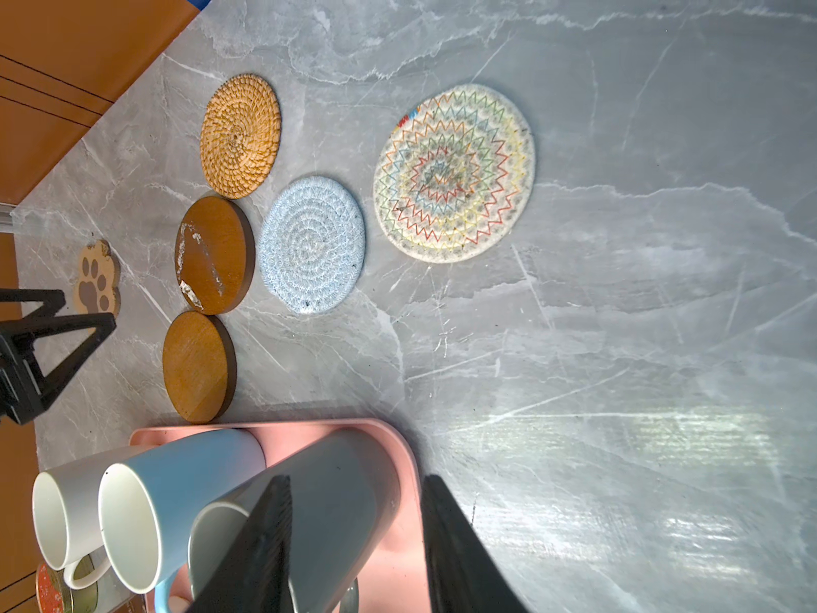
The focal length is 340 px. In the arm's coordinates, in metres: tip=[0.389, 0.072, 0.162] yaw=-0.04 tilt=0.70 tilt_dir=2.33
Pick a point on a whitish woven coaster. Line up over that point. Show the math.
Whitish woven coaster: at (453, 172)
Spot straight below the gripper: (478, 379)
Error right in the image ~ -0.013 m
Error up in the image ~ 0.125 m
Image right, in the arm's axes = (cos(yaw), sin(yaw)) = (cos(-0.04), sin(-0.04)) = (0.999, -0.040)
Image up, in the arm's axes = (-sin(yaw), cos(yaw)) = (0.040, 0.999)
Move = error right * image right + error up * image up = -0.013 * (0.999, -0.040) + 0.125 * (0.040, 0.999) = (-0.008, 0.125) m
Goal = tip + move = (0.389, 0.072) + (-0.008, 0.125) = (0.381, 0.197) m
Length of the move = sqrt((-0.008)**2 + 0.125**2) = 0.125 m
Lined up before the move (within 0.02 m)? 0.125 >= 0.02, so no
